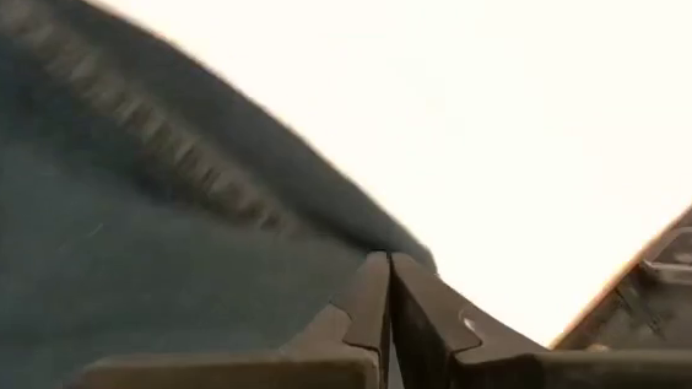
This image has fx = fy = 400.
Prompt: how far is it the spot at x=595, y=277 to the spot at x=529, y=73
Give it in cm. Number only.
Response: 17.0

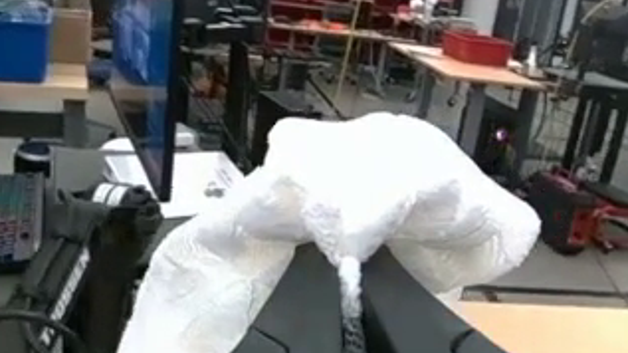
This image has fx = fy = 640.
Prompt: how far is it the spot at x=611, y=100 to the spot at x=327, y=4
Give it in cm. Number only.
Response: 260.6

